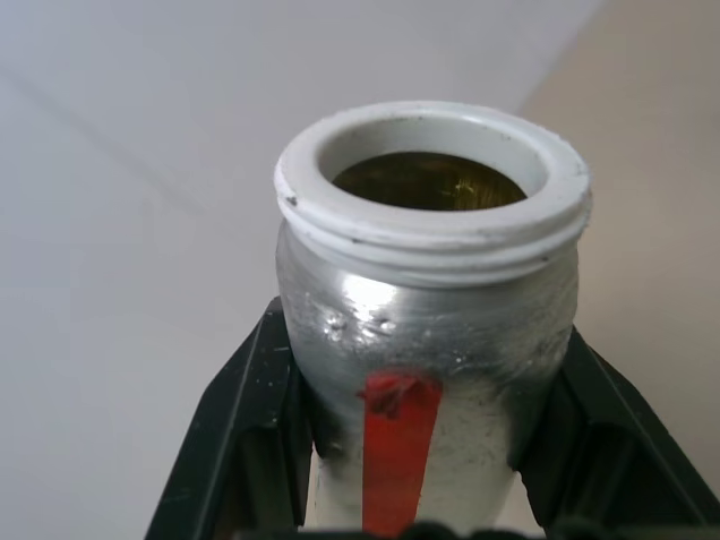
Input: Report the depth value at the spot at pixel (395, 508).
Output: Its depth is about 7.2 cm.
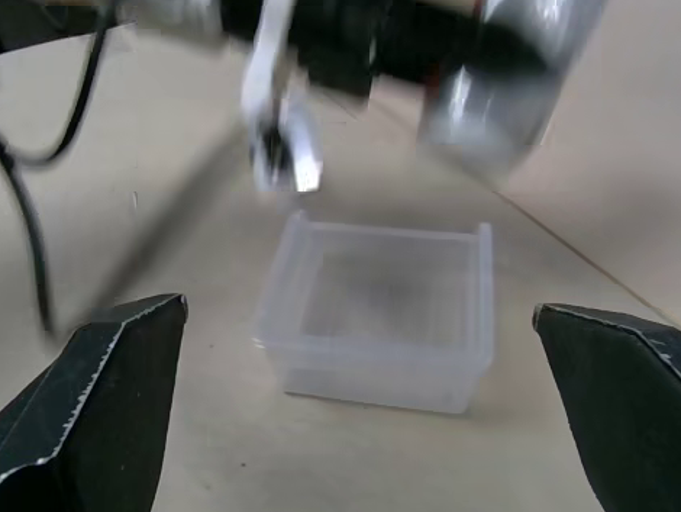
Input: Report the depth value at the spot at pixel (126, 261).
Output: Its depth is about 33.4 cm.
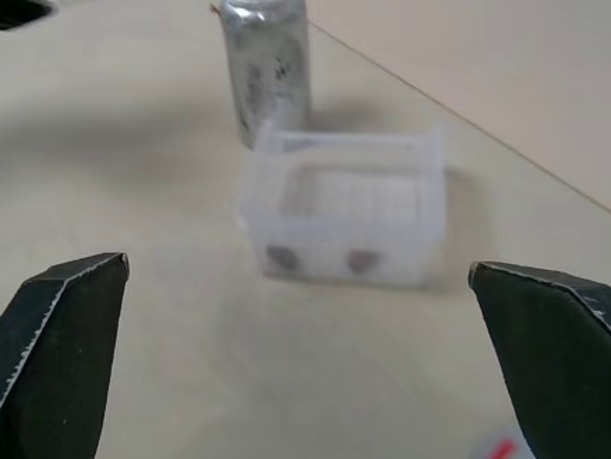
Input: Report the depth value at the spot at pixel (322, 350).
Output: Its depth is about 25.4 cm.
